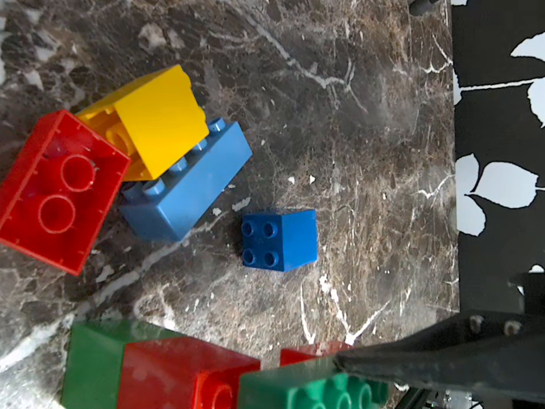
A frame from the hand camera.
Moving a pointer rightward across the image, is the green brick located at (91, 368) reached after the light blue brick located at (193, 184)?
No
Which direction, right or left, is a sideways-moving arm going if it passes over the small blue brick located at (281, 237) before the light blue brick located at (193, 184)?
Left
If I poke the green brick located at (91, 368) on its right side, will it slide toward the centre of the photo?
No
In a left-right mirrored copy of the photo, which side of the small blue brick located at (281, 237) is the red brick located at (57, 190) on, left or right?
Right
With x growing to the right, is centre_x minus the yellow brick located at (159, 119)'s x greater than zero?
Yes
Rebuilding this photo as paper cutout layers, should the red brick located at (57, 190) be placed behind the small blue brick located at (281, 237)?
No
